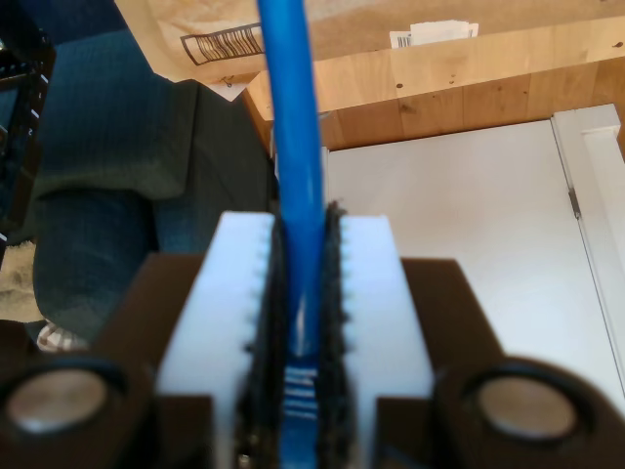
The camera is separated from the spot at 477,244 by 2.0 metres.
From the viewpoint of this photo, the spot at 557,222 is 2.0 metres away.
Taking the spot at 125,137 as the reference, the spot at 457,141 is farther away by 1.1 metres.
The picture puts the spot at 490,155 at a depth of 2.2 metres.
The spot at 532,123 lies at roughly 2.2 metres from the camera.
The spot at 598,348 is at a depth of 1.7 metres.
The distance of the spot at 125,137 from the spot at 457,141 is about 1.4 metres.
